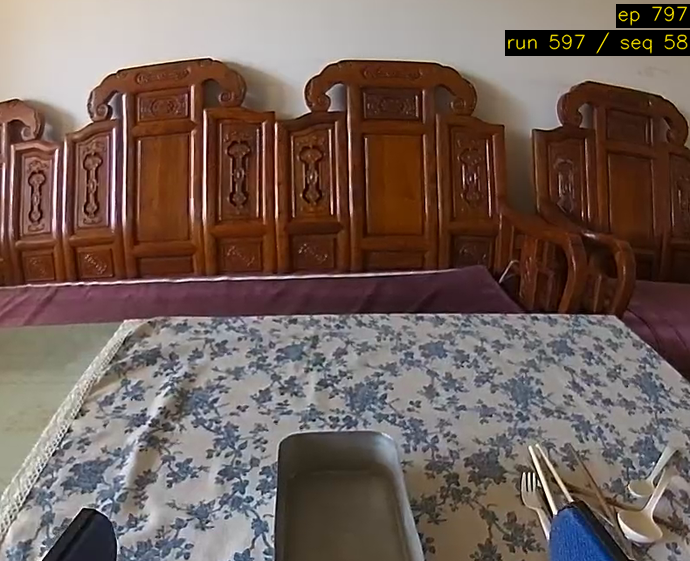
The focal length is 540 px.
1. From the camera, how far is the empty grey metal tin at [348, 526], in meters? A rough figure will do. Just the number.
0.5
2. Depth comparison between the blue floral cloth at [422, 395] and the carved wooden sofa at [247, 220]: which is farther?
carved wooden sofa
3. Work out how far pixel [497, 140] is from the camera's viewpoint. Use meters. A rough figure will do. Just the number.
1.6
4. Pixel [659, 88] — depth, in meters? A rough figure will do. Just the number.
1.6
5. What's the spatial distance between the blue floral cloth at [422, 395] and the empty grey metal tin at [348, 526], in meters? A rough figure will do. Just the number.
0.3
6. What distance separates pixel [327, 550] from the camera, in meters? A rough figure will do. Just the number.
0.5
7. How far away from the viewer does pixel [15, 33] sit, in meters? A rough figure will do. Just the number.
1.5
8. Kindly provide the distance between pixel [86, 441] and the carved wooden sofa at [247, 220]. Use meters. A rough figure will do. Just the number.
1.1
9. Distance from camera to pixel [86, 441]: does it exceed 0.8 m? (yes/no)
No.
